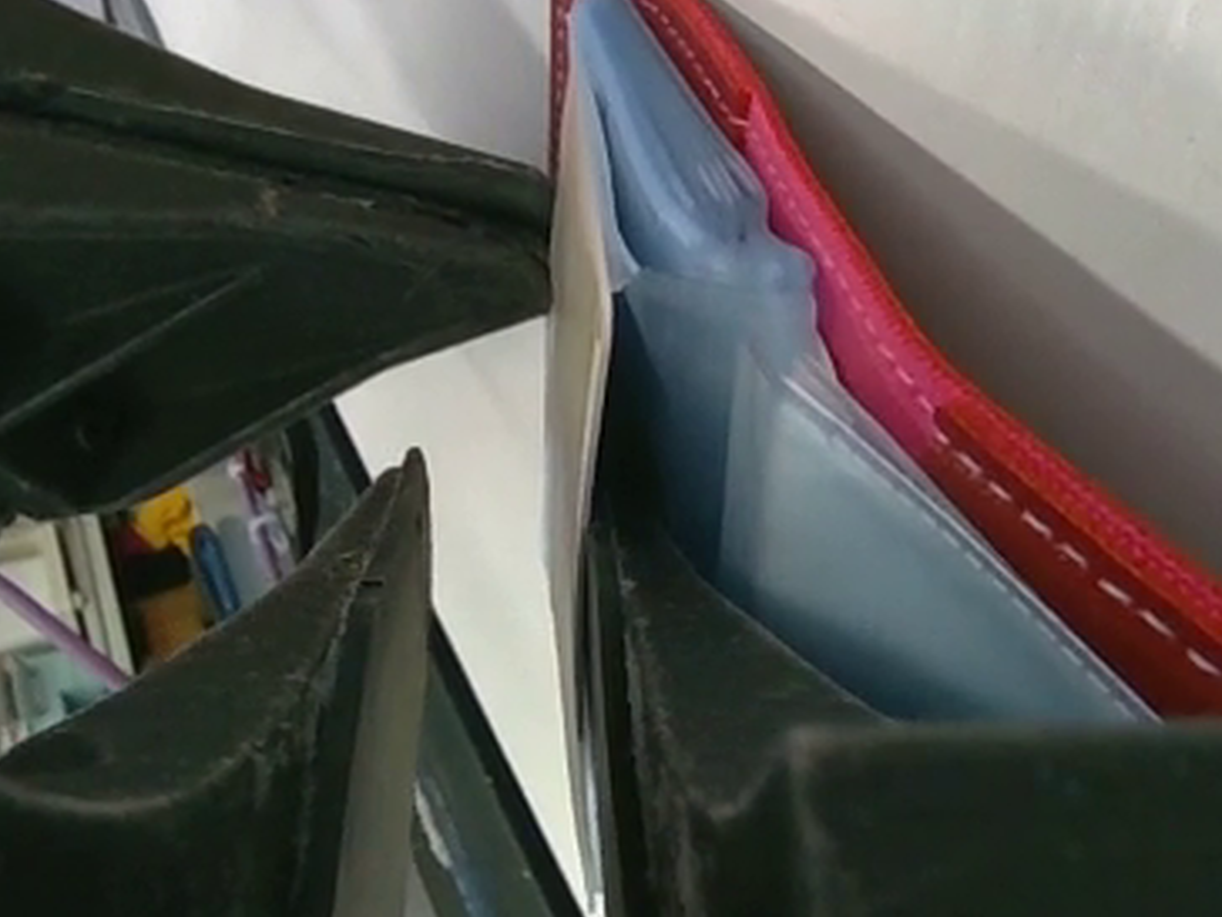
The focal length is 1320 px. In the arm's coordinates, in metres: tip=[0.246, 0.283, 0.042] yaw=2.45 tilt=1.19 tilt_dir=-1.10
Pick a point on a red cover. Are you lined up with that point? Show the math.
Red cover: pixel (1196, 649)
Spot straight below the gripper: (736, 431)
Error right in the image ≈ 0.072 m
Error up in the image ≈ 0.030 m (measured parallel to the ground, though from here the point appears below the landing spot)
Image right, in the arm's axes = (cos(yaw), sin(yaw)) = (cos(2.45), sin(2.45)) = (-0.770, 0.638)
Image up, in the arm's axes = (-sin(yaw), cos(yaw)) = (-0.638, -0.770)
Move = error right × image right + error up × image up = 0.072 × (-0.770, 0.638) + 0.030 × (-0.638, -0.770) = (-0.075, 0.023) m
Goal = tip + move = (0.246, 0.283) + (-0.075, 0.023) = (0.171, 0.306) m
Distance to move = √((-0.075)² + 0.023²) = 0.078 m
Lined up (within 0.02 m)? 0.078 ≥ 0.02, so no
